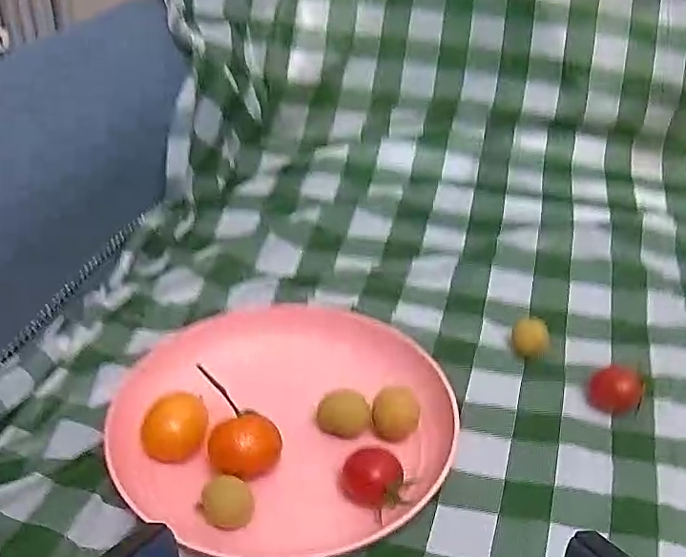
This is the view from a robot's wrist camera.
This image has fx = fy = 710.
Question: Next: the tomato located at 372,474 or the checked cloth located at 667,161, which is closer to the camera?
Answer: The tomato

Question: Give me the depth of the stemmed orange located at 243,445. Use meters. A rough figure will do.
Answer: 0.37 m

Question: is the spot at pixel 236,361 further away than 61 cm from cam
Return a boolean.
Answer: False

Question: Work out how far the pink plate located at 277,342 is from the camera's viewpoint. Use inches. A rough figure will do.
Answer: 19 in

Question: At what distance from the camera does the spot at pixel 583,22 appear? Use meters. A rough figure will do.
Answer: 0.66 m

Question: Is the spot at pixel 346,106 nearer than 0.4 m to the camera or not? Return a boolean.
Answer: False

